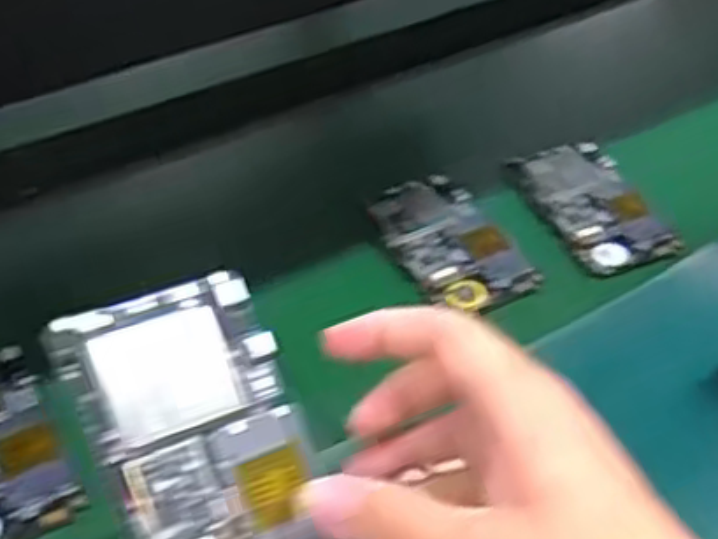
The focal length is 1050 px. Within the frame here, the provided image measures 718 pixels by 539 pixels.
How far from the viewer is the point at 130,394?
379mm

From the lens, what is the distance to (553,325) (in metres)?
0.52

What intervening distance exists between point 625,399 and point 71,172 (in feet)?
1.78

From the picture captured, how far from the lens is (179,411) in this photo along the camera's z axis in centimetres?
37.9

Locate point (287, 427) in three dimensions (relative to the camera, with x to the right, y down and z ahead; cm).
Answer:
(-2.4, 5.6, 38.8)

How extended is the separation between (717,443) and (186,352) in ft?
0.89

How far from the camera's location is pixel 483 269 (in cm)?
61.1

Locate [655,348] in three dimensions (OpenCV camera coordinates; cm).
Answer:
(15.1, 4.1, 52.1)

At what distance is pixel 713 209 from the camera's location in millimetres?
874

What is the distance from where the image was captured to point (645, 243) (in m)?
0.62

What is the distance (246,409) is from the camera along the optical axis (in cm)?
38.8

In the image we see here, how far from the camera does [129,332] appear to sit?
15.24 inches

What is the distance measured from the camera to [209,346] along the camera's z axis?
0.39 meters

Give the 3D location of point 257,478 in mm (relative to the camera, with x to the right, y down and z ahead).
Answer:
(-33, 73, 380)

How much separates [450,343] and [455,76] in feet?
2.25
